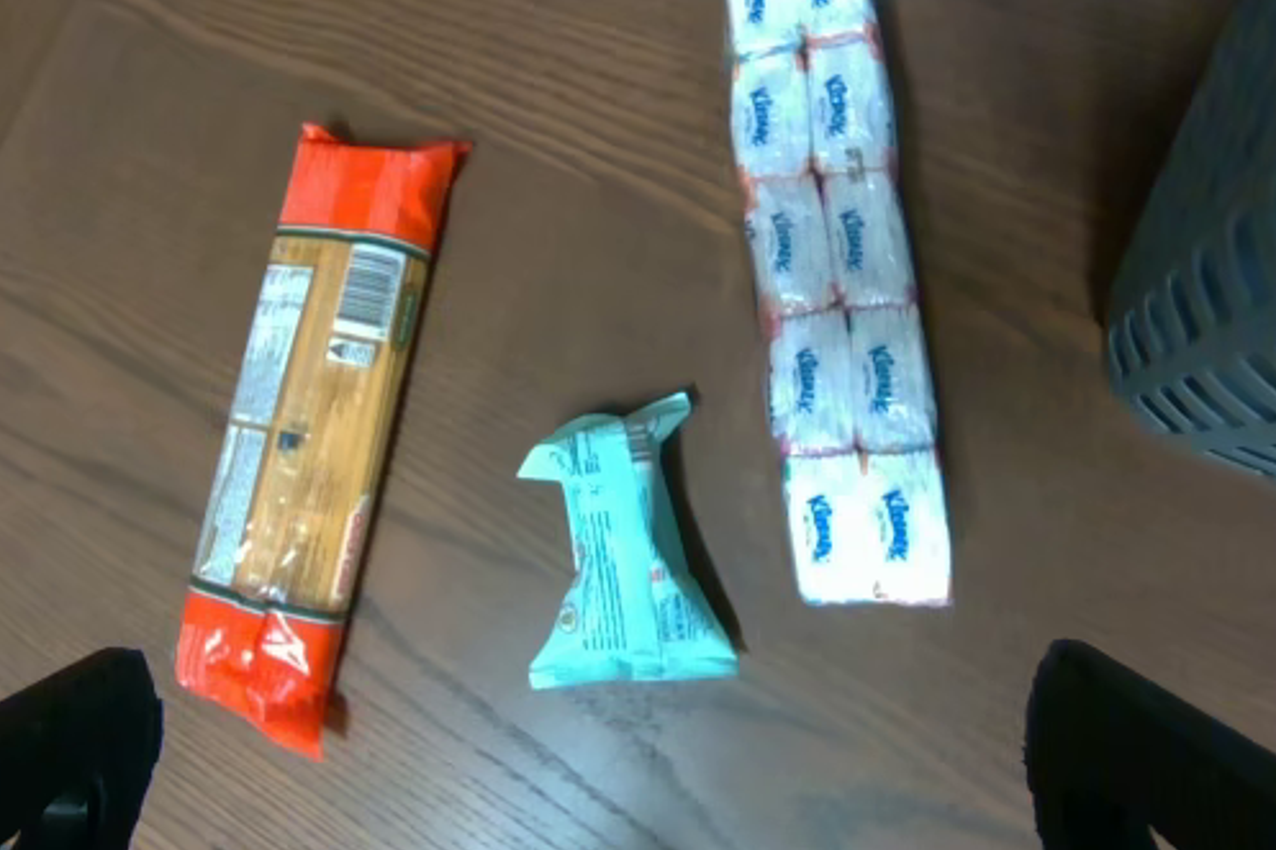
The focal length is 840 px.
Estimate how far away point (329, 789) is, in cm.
40.3
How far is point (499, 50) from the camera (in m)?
0.440
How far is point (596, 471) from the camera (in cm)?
34.5
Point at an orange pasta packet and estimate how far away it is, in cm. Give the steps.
Location: (342, 288)
Edges: (243, 713), (379, 149)
Apparent size = sqrt((379 - 243)^2 + (713 - 149)^2) = 580 px
Physical size: about 27.6 cm
Depth = focal length * physical size / apparent size = 840 * 27.6 / 580 = 40.0 cm
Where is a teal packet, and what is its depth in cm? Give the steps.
Location: (640, 633)
Edges: (617, 418), (633, 679)
Apparent size = sqrt((633 - 617)^2 + (679 - 418)^2) = 261 px
Physical size: about 11.0 cm
Depth = focal length * physical size / apparent size = 840 * 11.0 / 261 = 35.4 cm
